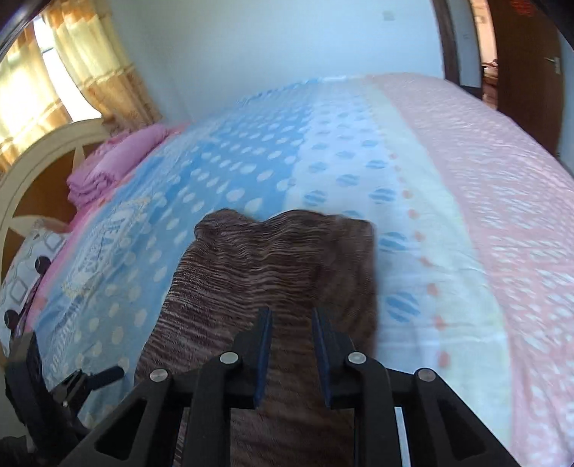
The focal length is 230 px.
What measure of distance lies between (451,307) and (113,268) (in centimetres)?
50.9

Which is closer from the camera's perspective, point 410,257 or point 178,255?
point 410,257

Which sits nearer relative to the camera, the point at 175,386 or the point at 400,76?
the point at 175,386

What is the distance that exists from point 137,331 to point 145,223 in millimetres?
263

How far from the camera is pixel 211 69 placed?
166.9 centimetres

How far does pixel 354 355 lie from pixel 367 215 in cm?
19.9

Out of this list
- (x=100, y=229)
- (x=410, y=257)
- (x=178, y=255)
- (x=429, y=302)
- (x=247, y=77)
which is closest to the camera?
(x=429, y=302)

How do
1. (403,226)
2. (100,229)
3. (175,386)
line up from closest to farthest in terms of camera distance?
1. (175,386)
2. (403,226)
3. (100,229)

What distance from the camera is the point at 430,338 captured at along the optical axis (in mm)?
139

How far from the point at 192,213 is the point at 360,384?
37.8 cm

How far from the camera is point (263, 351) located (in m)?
0.083

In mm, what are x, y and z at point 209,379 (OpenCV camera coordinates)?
(-25, 47, 62)

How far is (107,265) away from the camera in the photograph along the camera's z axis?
36.7 cm

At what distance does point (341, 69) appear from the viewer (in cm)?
153.8

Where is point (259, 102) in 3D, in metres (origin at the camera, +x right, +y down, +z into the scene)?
(-0.120, -0.576, 0.899)

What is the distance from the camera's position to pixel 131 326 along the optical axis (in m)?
0.236

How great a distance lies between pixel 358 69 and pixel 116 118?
183.3 centimetres

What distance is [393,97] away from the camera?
20.93 inches

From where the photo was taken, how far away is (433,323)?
0.147 metres

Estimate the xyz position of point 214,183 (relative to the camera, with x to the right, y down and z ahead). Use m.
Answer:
(-0.140, -0.098, 0.428)

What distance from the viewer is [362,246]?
20.3cm

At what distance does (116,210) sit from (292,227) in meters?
0.614

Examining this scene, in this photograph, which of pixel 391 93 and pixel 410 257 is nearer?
pixel 410 257
